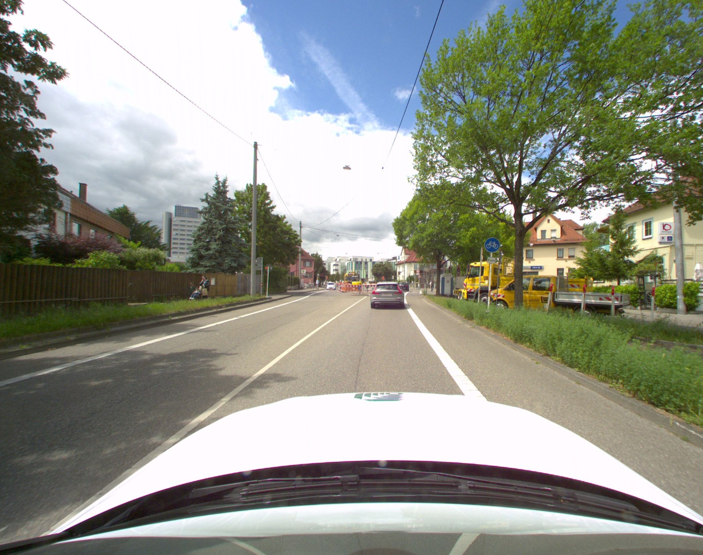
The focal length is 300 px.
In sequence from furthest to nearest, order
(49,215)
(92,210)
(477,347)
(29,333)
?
(92,210)
(49,215)
(477,347)
(29,333)

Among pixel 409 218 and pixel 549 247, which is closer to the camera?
pixel 409 218

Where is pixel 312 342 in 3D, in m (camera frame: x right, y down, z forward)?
(-0.94, 1.60, 7.49)

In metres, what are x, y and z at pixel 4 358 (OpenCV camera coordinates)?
(-2.83, 0.65, 2.67)

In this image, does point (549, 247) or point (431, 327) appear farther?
point (549, 247)

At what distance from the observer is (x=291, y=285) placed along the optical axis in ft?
161

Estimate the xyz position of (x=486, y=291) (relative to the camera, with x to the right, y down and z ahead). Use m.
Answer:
(8.14, 0.82, 17.32)

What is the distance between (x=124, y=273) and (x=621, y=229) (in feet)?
102

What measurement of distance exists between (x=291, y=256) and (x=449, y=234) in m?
20.7

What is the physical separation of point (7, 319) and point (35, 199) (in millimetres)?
10348

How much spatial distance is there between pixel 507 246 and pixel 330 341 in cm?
2964

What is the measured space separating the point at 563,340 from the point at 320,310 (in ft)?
39.2

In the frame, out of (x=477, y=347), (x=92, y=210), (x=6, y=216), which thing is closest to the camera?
(x=477, y=347)

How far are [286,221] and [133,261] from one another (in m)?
20.0

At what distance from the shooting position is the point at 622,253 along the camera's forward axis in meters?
20.2

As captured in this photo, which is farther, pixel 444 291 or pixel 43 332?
pixel 444 291

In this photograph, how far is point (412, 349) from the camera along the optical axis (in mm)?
6449

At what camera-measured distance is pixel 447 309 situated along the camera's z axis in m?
14.0

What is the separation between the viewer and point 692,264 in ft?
59.1

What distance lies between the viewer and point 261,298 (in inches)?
866

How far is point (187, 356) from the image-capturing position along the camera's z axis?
649 centimetres

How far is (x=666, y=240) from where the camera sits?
18.5 m

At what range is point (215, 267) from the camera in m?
26.5
